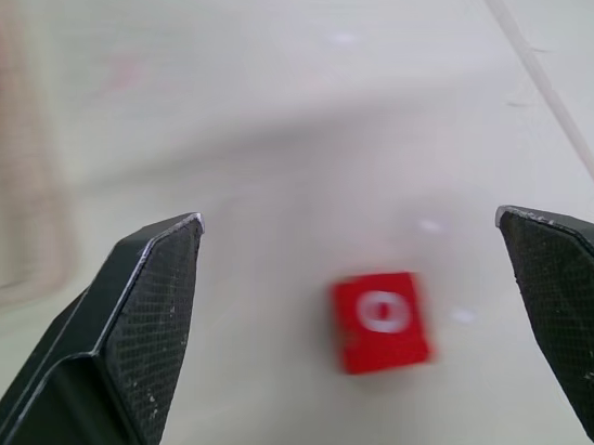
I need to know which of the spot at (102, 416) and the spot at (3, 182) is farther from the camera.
Of the pair the spot at (102, 416) and the spot at (3, 182), the one farther out is the spot at (3, 182).

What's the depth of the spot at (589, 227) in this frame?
From where the picture was taken, the spot at (589, 227) is about 2.9 inches away.

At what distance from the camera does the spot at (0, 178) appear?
The distance between the lens and the spot at (0, 178) is 5.2 inches.

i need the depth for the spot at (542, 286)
From the viewpoint of this photo, the spot at (542, 286) is 3.3 inches away.

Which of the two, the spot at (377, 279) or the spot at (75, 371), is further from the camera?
Depth comparison of the spot at (377, 279) and the spot at (75, 371): the farther is the spot at (377, 279).

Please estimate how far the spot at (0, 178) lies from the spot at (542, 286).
The straight-line distance between the spot at (0, 178) and the spot at (542, 286) is 5.9 inches.

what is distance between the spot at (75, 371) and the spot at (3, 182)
A string stretched from the spot at (75, 371) to the spot at (3, 182) would measure 4.0 inches.

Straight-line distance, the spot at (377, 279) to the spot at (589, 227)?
As the crow flies, the spot at (377, 279) to the spot at (589, 227) is 2.7 inches.

